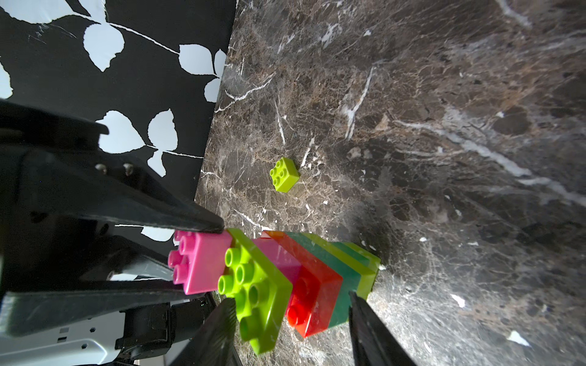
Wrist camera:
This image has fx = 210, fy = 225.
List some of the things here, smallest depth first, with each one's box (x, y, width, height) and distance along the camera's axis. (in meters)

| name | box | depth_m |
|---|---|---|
| lime green toy brick | [218, 228, 74, 127] | 0.094 |
| red toy brick | [261, 231, 82, 106] | 0.109 |
| teal green toy brick | [286, 232, 75, 96] | 0.129 |
| lime green toy brick | [303, 233, 75, 67] | 0.140 |
| lime green toy brick | [331, 242, 50, 31] | 0.168 |
| lime green toy brick | [270, 157, 29, 36] | 0.265 |

